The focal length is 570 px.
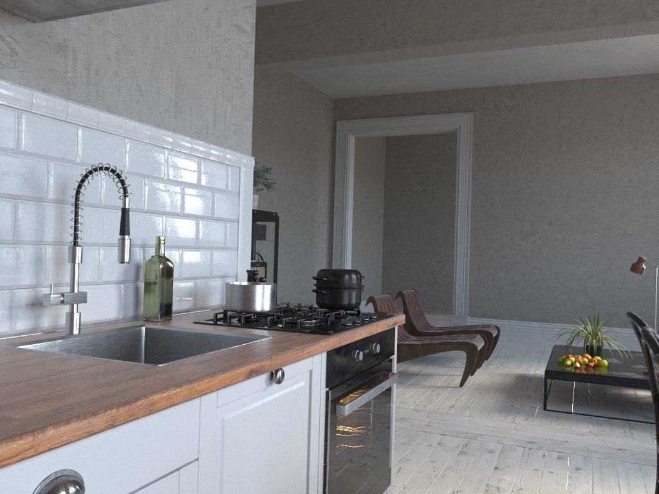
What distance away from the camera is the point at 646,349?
2146 mm

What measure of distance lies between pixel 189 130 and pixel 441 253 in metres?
8.08

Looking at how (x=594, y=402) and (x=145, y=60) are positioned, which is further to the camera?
(x=594, y=402)

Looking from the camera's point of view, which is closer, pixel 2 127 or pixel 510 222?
pixel 2 127

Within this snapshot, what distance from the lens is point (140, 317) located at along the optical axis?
194 centimetres

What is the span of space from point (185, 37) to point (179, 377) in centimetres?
156

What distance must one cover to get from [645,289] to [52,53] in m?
6.70

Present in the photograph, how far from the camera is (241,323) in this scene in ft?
6.01

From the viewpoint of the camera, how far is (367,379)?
1961 mm

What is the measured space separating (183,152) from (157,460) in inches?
54.2

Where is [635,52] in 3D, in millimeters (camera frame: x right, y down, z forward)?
(2981, -2062, 6039)

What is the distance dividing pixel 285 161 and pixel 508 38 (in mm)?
3337

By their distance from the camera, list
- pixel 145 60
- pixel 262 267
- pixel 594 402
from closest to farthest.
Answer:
1. pixel 145 60
2. pixel 594 402
3. pixel 262 267

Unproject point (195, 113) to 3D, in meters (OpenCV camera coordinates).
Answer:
(-0.63, -0.53, 2.25)

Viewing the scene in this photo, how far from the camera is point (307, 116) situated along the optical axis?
7483 mm

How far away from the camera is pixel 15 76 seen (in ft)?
5.06

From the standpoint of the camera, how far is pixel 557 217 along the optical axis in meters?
7.06

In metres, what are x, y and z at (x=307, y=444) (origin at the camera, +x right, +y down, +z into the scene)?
(-0.13, 0.55, 1.58)

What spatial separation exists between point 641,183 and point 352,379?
19.9 feet

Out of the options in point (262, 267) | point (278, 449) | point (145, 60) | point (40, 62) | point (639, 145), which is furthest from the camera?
point (639, 145)

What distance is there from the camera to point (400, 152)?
10.3m

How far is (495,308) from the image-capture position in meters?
7.32

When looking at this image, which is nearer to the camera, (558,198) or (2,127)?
(2,127)
